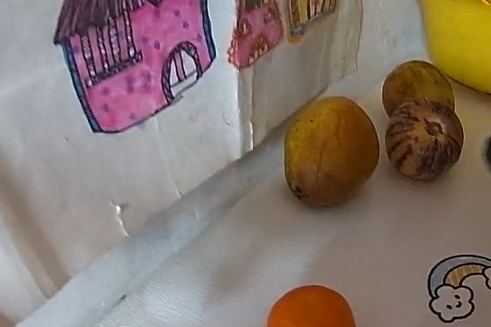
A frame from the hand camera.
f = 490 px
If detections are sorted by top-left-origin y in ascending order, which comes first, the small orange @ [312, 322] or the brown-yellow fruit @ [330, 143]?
The brown-yellow fruit
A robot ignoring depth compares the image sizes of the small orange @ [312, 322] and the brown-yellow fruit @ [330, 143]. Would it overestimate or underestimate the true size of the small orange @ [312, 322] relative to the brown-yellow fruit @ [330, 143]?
Overestimate
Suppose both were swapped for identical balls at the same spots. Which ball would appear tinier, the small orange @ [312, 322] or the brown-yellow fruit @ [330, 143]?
The brown-yellow fruit
